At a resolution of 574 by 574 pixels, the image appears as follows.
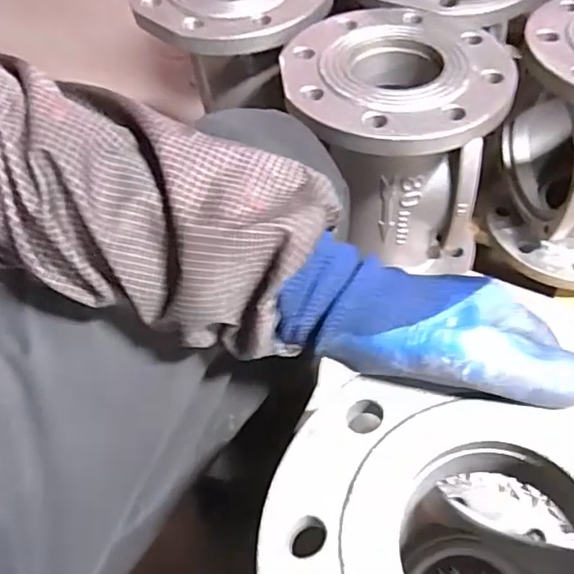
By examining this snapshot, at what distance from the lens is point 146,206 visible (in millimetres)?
271

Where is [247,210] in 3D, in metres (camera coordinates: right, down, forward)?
(-0.016, -0.032, 0.255)

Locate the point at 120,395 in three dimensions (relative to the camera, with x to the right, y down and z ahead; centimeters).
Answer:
(-9.3, 6.2, 32.8)

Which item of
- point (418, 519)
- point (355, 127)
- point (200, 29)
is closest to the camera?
point (418, 519)

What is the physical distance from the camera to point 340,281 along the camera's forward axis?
262mm

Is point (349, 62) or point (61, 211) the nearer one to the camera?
point (61, 211)

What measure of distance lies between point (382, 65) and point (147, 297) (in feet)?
1.14

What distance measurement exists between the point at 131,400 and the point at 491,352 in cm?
20.3

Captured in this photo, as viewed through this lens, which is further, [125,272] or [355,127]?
[355,127]

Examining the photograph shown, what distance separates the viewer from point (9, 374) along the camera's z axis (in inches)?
12.91

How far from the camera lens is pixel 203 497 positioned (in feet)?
1.88

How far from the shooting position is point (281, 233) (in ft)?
0.80

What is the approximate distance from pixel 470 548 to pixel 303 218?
268mm

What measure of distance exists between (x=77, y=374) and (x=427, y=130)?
29.2 centimetres

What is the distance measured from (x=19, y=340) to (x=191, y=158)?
0.15 metres

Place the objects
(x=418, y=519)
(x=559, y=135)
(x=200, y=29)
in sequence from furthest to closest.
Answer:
(x=559, y=135) → (x=200, y=29) → (x=418, y=519)

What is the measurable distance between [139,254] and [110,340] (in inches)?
3.09

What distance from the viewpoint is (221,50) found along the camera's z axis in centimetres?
55.1

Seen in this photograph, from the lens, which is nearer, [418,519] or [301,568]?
[301,568]

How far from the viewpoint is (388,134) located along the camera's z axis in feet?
1.39

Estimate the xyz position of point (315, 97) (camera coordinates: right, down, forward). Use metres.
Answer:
(0.025, -0.149, 0.467)

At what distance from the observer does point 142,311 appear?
11.22 inches

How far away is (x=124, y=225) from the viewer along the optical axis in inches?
10.66
